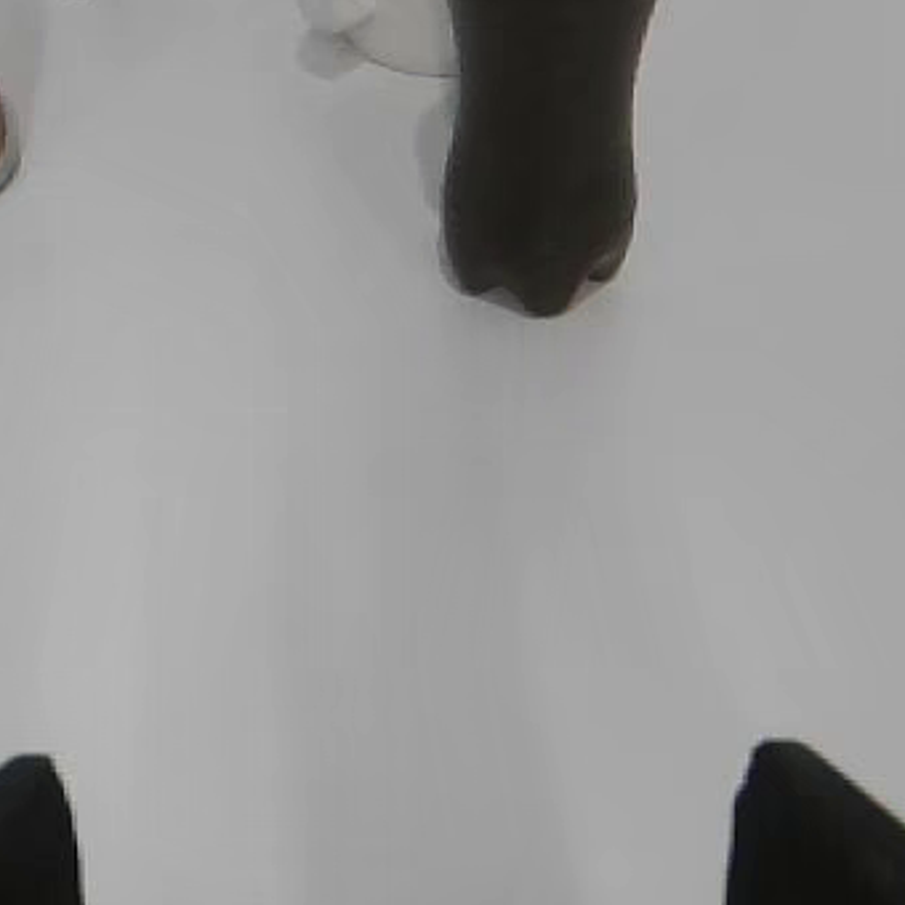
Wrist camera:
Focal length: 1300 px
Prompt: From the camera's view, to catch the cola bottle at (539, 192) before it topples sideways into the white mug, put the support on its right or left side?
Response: left

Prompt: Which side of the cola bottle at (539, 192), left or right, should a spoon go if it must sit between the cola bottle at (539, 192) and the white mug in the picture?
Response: left

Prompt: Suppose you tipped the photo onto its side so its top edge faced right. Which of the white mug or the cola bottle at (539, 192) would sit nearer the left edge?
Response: the cola bottle

